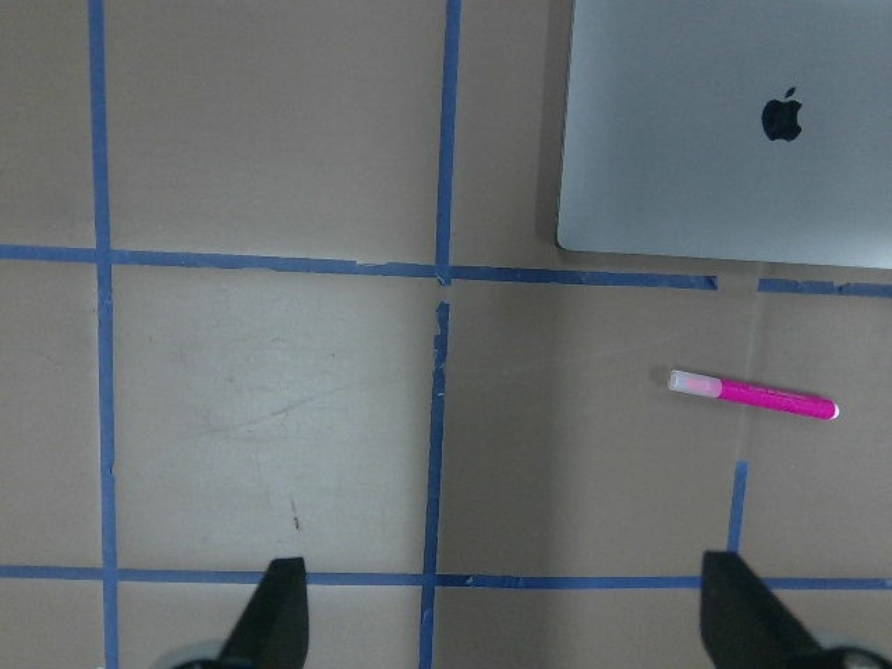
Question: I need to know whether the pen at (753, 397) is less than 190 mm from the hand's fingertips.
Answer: No

